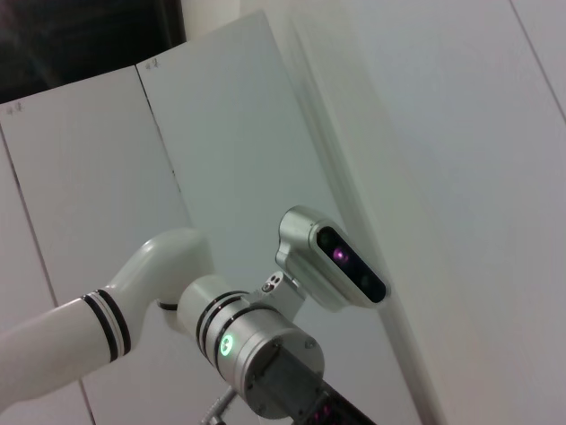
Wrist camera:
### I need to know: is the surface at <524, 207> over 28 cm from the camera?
Yes

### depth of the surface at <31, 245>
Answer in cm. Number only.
130

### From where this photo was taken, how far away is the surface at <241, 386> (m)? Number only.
0.34

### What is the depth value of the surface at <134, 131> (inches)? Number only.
50

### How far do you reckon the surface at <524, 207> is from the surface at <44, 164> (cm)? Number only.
110

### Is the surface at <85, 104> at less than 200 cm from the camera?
Yes

